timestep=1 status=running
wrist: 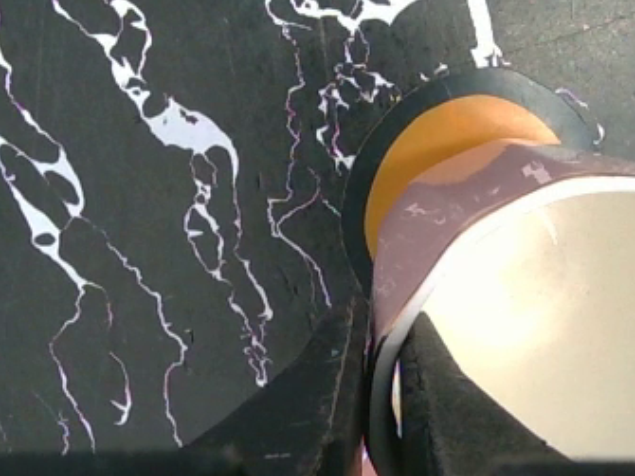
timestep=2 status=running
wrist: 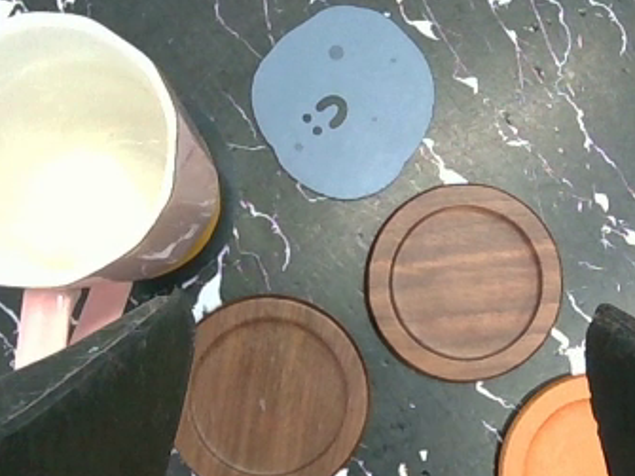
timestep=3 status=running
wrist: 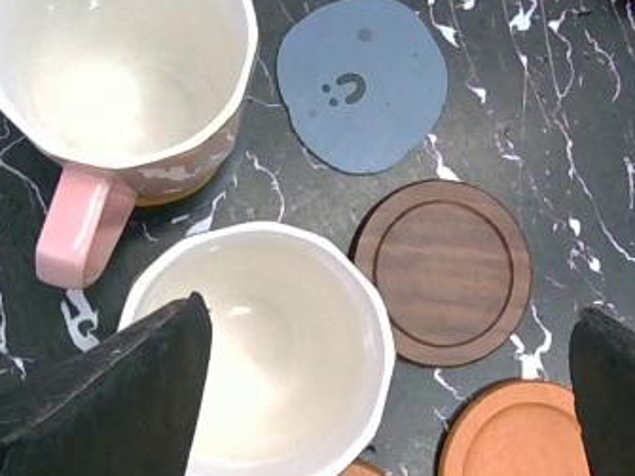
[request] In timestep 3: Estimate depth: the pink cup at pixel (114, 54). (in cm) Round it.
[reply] Approx. 28cm
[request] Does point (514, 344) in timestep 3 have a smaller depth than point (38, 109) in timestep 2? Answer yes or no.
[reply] No
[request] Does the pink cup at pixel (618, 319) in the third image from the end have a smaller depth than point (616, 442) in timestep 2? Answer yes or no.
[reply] No
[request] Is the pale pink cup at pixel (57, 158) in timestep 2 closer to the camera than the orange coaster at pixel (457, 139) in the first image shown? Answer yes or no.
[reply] No
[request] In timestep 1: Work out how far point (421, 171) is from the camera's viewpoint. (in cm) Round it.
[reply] Approx. 24cm
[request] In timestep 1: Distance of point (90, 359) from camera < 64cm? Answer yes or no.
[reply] Yes
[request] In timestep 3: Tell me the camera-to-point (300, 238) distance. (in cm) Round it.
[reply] Approx. 23cm
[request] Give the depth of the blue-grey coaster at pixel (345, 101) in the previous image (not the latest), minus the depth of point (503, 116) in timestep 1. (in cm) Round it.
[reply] 11cm
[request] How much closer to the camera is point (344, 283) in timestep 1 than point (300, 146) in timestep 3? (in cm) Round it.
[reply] 10cm
